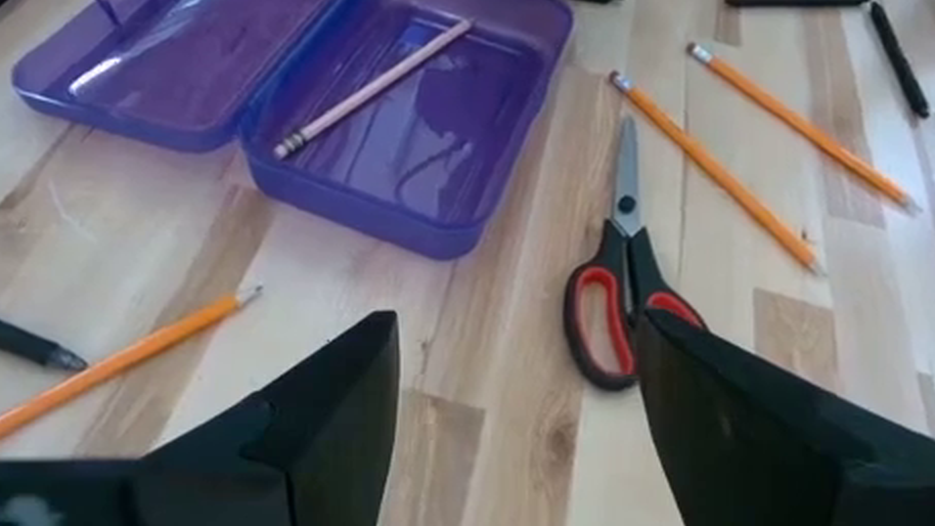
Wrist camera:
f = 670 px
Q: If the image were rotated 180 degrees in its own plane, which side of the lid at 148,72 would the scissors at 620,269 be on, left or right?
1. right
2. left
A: 2
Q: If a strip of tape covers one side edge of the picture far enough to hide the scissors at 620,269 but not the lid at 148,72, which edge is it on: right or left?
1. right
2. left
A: 1
